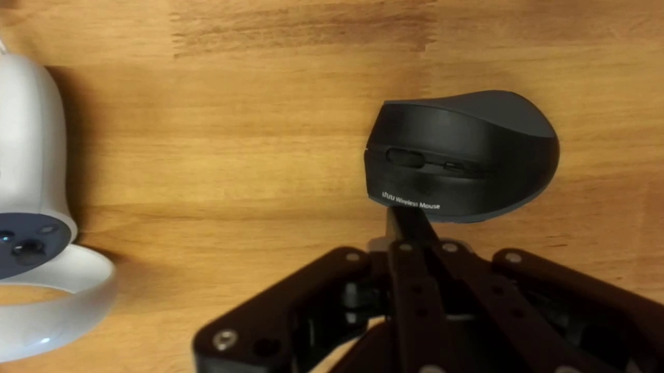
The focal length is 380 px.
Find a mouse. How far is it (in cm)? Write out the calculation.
Position in the image: (461, 156)
Edges: (365, 168), (558, 148)
Size in pixels = √((558 - 365)² + (168 - 148)²) = 194 px
Physical size ≈ 9.7 cm
Depth = focal length · physical size / size in pixels = 380 · 9.7 / 194 = 19.0 cm
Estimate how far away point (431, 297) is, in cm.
9.4
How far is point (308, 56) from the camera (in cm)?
20.0
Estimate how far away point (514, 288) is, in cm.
9.8
